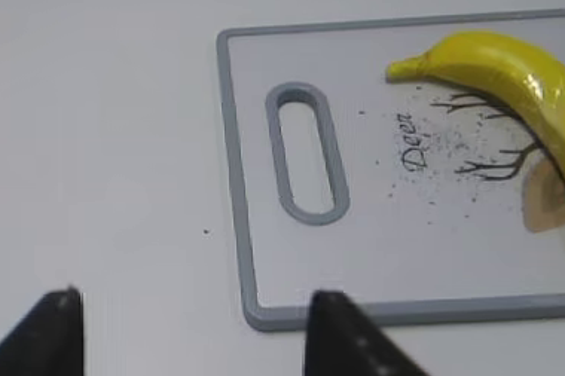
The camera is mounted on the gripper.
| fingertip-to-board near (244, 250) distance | 288 mm |
